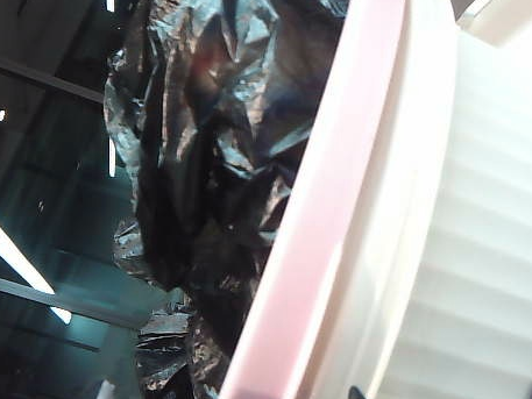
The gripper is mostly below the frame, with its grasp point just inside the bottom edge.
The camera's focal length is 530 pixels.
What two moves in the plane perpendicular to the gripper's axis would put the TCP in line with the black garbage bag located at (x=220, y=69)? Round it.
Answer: Left: 0.01m, up: 0.03m
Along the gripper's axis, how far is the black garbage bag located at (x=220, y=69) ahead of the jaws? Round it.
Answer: 0.08m
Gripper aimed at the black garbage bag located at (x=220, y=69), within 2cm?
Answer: No
